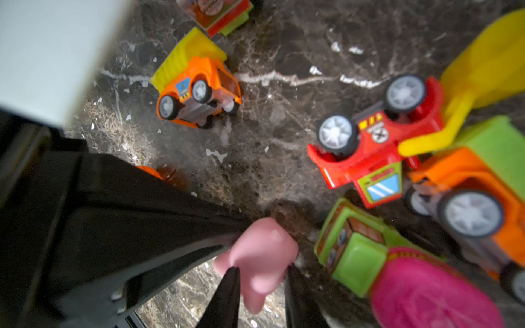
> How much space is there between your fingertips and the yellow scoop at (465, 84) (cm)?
Close to 10.3 cm.
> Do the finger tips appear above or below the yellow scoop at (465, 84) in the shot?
In the shot, the finger tips are below the yellow scoop at (465, 84).
